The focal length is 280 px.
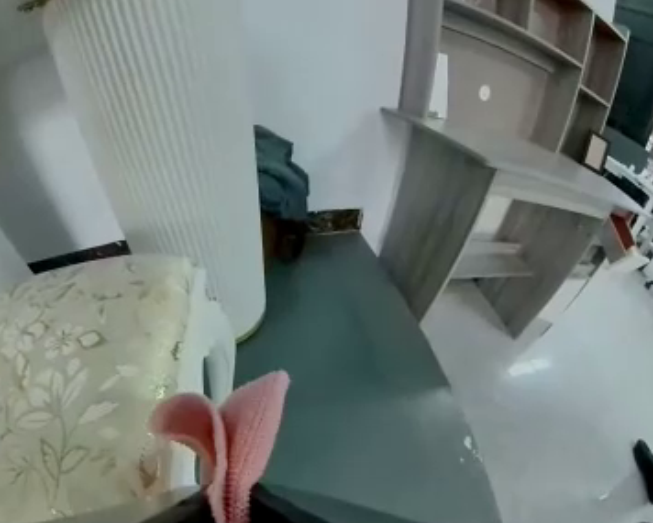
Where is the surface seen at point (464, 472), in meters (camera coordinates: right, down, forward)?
(0.305, 0.378, 0.447)

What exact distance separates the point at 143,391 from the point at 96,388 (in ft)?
0.105

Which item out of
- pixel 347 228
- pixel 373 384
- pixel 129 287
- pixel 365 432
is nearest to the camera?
pixel 129 287

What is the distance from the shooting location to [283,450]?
16.84 inches

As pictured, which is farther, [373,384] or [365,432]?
[373,384]

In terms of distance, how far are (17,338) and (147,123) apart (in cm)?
30.1

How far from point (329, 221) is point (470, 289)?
76.5cm

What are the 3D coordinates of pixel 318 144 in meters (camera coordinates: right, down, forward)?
(-0.013, -0.351, 0.860)

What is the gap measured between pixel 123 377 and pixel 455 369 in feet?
3.479

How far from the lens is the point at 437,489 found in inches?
16.30

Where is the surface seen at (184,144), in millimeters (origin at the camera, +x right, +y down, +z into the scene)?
(-176, -168, 343)

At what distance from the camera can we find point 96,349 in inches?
4.99

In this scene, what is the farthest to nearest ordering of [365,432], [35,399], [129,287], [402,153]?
[402,153]
[365,432]
[129,287]
[35,399]

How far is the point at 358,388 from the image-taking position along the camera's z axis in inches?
22.48

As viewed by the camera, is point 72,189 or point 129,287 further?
point 72,189

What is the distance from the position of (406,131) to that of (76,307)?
95.2 centimetres

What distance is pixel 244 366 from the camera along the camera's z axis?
566 mm

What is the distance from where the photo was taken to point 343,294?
80.4cm

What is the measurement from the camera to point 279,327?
673 mm

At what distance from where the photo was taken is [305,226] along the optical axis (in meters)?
1.005

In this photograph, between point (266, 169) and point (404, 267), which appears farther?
point (404, 267)

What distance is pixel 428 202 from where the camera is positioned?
2.735 ft

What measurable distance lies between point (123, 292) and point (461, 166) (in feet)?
2.433
